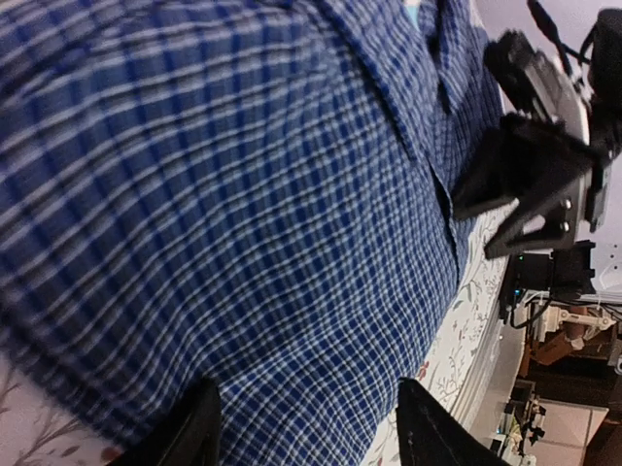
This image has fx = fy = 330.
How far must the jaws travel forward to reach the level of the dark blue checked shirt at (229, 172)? 3.5 cm
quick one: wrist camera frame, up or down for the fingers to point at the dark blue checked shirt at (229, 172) Up
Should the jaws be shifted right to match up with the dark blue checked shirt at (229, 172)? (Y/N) N
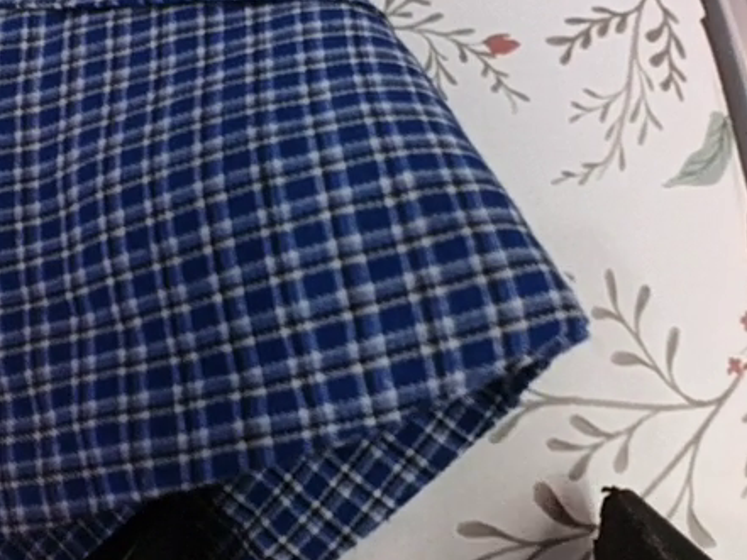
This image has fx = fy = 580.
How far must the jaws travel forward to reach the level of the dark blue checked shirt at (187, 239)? 1.5 cm
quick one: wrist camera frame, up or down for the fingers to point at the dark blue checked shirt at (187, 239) Up
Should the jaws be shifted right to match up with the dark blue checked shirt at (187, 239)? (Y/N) N
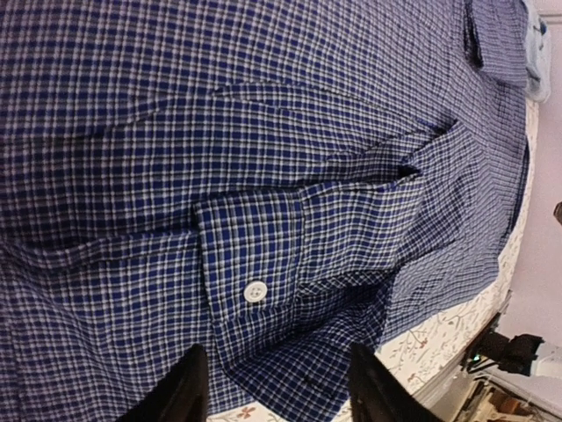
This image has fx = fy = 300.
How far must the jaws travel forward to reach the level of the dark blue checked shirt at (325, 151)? 10.2 cm
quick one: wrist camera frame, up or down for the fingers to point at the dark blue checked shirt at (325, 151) Up
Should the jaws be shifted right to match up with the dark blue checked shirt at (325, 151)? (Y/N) Y
